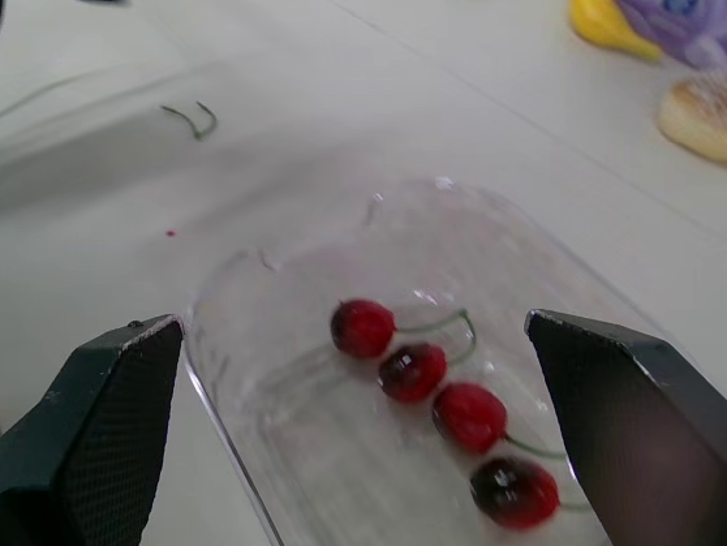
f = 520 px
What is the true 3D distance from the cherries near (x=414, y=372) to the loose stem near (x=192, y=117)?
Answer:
27 centimeters.
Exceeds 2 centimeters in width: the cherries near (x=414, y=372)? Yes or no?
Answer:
Yes.
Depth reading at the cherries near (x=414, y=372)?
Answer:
22 centimeters.
